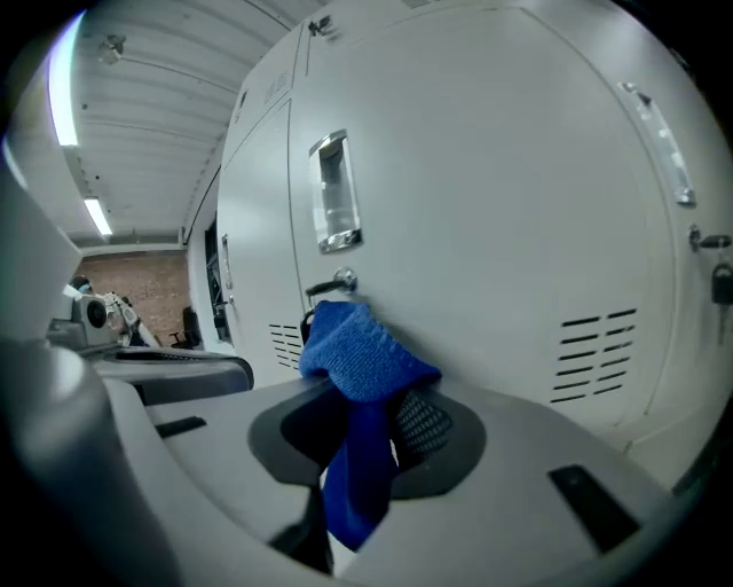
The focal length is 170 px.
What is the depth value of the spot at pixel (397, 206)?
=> approx. 11.4 centimetres
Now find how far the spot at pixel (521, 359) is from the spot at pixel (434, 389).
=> approx. 6.6 centimetres
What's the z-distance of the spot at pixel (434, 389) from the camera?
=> approx. 7.5 centimetres
